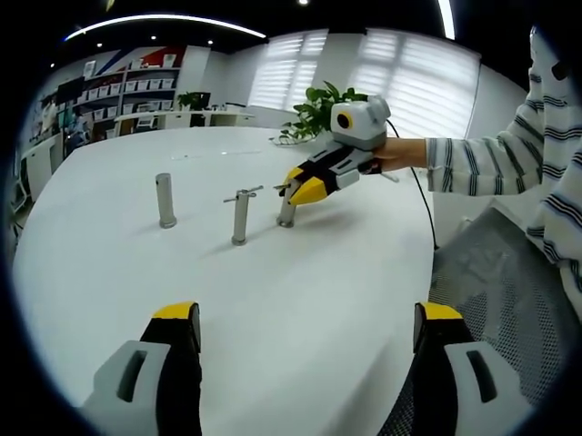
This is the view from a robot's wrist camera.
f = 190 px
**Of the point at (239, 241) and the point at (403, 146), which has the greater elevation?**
the point at (403, 146)

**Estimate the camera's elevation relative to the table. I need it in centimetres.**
14.8 cm

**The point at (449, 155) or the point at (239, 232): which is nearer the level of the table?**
the point at (239, 232)

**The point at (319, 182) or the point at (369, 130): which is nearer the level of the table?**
the point at (319, 182)

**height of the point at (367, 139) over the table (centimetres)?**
14.4 cm

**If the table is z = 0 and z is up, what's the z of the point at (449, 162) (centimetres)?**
16.8 cm

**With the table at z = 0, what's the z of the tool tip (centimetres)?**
4.3 cm

